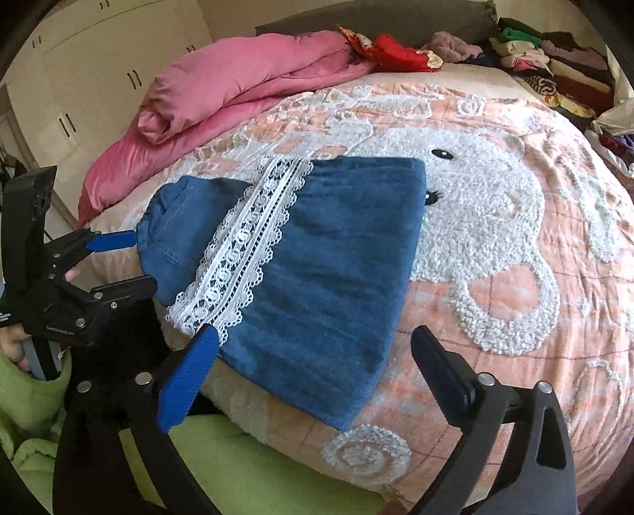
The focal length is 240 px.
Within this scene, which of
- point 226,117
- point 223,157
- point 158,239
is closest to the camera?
point 158,239

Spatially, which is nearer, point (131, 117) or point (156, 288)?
point (156, 288)

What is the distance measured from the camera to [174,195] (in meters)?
0.273

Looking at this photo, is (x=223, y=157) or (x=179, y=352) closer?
(x=179, y=352)

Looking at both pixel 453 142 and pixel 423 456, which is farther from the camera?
pixel 453 142

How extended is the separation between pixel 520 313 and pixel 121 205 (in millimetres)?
787

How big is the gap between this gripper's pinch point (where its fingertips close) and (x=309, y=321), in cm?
3.5

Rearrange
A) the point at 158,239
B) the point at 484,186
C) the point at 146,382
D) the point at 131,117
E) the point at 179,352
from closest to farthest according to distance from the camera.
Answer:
the point at 146,382 → the point at 179,352 → the point at 484,186 → the point at 158,239 → the point at 131,117

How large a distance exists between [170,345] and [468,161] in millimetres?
408

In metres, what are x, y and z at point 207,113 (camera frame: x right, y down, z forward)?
(-0.278, -0.382, 0.503)

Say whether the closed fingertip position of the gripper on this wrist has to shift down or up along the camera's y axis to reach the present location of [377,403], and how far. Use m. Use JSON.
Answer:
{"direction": "down", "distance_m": 0.052}

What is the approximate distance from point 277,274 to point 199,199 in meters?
0.167

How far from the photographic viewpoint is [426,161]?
9.99 inches

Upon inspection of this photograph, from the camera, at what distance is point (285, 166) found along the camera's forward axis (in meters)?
0.236

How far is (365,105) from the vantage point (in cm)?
45.2

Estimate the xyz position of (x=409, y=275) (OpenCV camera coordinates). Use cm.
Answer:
(6.7, 1.0, 16.3)

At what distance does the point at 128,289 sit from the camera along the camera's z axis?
13.3 centimetres

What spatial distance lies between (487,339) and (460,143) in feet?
0.911

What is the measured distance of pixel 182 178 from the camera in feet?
0.930

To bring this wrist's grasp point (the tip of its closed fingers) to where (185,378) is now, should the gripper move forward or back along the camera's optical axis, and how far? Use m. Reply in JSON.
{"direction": "back", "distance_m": 0.055}

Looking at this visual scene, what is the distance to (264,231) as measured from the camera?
207 mm

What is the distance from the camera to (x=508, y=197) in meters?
0.178

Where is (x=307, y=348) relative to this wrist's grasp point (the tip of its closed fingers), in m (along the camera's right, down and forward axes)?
(-0.005, 0.020, 0.022)

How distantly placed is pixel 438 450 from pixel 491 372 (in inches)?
2.31

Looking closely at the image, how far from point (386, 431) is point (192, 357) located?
122 millimetres

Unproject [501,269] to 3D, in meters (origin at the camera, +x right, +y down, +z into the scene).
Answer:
(0.143, 0.006, 0.145)

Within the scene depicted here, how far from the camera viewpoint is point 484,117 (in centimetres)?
31.4
